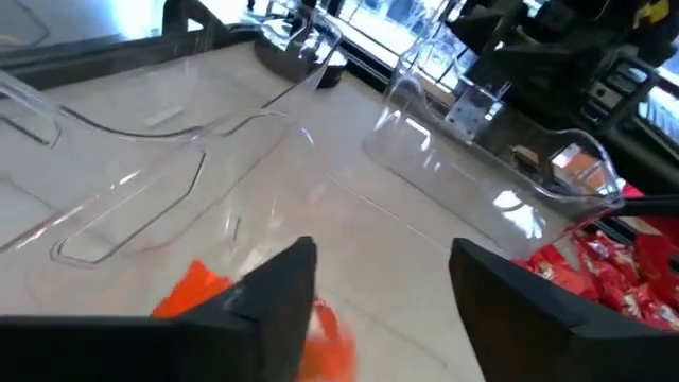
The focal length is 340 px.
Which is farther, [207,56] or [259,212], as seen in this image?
[207,56]

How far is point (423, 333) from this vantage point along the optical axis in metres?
0.264

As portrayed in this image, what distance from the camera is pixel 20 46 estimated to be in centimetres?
28.4

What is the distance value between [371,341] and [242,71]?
0.334 meters

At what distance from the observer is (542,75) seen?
0.900 feet

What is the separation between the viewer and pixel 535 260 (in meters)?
0.369

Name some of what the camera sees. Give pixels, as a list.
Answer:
- orange candies [195,289]

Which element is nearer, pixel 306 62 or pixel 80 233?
pixel 80 233

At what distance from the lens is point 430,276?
0.307m

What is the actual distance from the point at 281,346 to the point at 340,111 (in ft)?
1.284

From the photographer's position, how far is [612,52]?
0.254 meters

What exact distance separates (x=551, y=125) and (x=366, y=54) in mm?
293

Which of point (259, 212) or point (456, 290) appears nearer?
point (456, 290)

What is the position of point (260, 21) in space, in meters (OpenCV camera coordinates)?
(-0.107, -0.225, 0.444)

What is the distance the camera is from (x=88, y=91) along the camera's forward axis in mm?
294

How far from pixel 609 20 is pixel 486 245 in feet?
0.745

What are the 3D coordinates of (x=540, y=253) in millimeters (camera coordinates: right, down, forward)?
(218, 65, 376)

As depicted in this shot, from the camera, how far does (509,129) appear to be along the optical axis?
0.480m
